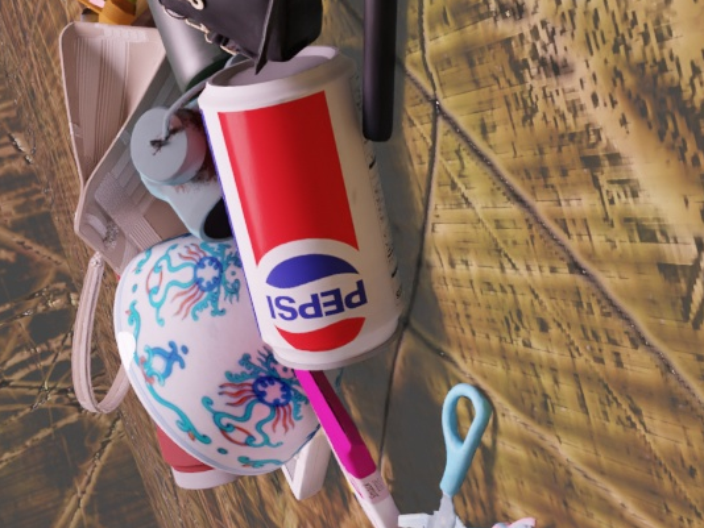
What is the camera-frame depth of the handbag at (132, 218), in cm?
71.2
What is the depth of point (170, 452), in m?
0.99
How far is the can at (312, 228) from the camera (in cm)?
54.3
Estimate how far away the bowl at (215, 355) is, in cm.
65.9
